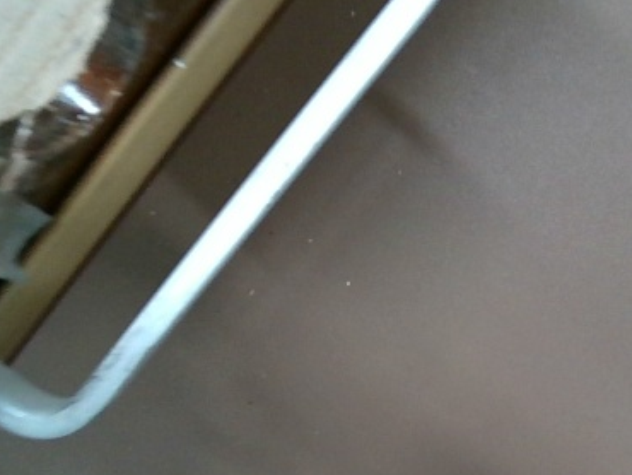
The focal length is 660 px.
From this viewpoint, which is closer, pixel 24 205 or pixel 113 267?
pixel 24 205

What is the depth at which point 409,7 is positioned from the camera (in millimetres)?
155

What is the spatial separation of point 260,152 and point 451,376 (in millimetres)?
133

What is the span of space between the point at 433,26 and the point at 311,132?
15.6cm

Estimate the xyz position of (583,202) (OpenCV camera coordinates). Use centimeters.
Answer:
(11.8, -1.6, 28.3)

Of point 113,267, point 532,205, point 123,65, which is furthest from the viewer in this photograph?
point 113,267

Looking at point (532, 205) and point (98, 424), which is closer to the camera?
point (532, 205)

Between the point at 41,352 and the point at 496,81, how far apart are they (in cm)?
24.3

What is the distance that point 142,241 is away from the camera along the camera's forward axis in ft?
1.040

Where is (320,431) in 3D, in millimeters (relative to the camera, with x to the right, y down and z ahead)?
(2, 91, 306)

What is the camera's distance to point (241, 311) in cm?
31.1

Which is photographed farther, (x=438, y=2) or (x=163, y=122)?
(x=438, y=2)

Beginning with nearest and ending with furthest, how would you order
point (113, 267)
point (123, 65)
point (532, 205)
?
point (123, 65)
point (532, 205)
point (113, 267)

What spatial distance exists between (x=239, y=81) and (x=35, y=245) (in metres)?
0.171

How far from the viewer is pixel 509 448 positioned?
0.955ft

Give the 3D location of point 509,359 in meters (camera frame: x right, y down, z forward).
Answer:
(0.088, 0.056, 0.290)

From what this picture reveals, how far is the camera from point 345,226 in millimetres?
301

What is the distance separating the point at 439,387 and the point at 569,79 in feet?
0.486

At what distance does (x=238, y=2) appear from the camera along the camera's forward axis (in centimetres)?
15.0

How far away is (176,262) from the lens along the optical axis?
0.315 metres

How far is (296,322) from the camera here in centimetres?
30.7

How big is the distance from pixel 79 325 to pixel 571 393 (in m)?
0.231

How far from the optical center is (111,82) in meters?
0.142
